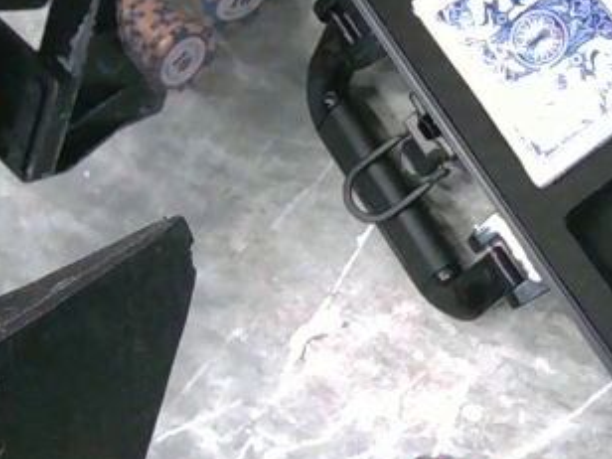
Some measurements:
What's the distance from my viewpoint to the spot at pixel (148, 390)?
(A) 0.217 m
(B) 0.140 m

(B)

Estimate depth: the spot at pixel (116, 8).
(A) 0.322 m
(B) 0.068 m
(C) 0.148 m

(A)

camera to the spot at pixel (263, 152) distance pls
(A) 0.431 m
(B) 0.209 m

(A)

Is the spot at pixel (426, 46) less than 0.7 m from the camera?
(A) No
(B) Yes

(B)

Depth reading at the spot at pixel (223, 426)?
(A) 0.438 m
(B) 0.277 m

(A)

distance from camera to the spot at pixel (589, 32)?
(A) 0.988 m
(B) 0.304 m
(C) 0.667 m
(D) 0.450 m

(B)

